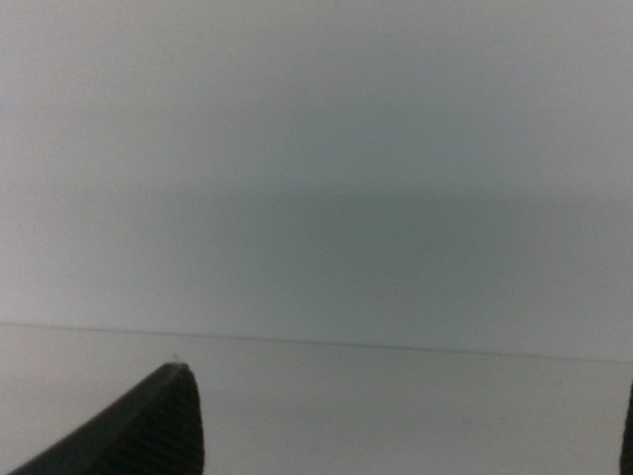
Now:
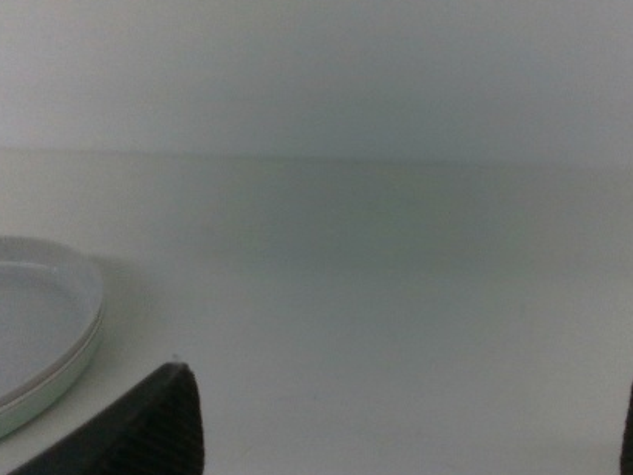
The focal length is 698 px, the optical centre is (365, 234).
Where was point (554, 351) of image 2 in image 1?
out of view
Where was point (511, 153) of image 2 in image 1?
[608, 348]
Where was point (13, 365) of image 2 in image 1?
out of view
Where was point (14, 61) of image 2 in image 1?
[149, 263]
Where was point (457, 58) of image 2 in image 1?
[554, 267]
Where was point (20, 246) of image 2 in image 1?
out of view
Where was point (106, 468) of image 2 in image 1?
on the gripper
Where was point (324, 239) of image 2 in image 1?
[430, 463]
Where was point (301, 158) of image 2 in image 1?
[403, 345]
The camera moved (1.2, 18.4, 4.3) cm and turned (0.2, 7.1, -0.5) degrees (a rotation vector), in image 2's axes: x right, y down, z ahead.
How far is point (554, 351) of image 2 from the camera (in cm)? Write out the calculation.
In image 1: out of view, so can't triangulate
Depth by eye ≈ 40.9 cm
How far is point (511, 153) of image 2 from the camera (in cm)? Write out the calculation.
In image 1: (608, 348)
Lens distortion: small
Corrected for the turn = (608, 348) rotated by (-0.2, -7.1, 0.5) degrees = (514, 348)
Disparity in y = 348 - 153 = 195 px
Pixels from centre = 348 - 234 = 114 px
Depth = (focal length * move down - pixels from centre * move ahead) / disparity = (698 * 18.4 - 114 * 4.3) / 195 = (12843.2 - 490.2) / 195 = 12353 / 195 = 63.3 cm
